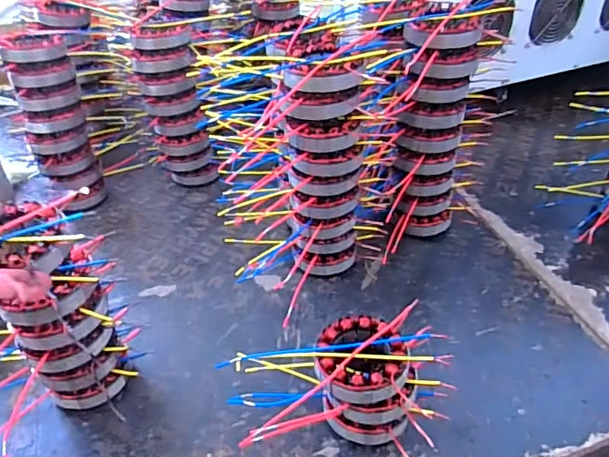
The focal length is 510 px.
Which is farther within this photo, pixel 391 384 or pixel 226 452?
pixel 226 452

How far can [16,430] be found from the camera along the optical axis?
50.8 centimetres

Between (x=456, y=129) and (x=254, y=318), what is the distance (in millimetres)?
347

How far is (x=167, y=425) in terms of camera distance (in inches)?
20.25

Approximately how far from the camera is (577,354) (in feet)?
1.830

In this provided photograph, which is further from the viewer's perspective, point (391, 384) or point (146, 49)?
point (146, 49)

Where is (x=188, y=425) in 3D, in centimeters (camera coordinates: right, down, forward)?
(-11.9, 20.1, 51.2)

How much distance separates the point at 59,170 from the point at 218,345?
0.390 m

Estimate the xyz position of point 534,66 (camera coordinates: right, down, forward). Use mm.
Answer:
(453, -319, 1008)

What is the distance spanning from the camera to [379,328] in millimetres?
487

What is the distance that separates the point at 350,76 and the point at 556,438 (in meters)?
0.401

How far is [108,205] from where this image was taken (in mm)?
811

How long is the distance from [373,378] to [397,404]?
1.45 inches

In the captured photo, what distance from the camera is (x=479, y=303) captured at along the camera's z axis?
0.625 metres

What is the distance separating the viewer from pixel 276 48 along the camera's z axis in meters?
0.580

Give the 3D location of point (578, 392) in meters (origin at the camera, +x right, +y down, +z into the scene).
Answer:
(0.282, 0.168, 0.524)

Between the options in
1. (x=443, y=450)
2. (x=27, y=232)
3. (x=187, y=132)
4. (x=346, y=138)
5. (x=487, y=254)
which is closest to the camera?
(x=27, y=232)

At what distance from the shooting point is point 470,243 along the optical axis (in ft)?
2.347

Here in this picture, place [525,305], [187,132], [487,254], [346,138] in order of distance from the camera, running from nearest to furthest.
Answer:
[346,138], [525,305], [487,254], [187,132]

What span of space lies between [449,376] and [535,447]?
10.5 centimetres

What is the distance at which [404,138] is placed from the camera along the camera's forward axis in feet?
2.123

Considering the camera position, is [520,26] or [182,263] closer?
[182,263]

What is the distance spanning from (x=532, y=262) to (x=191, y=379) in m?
0.461
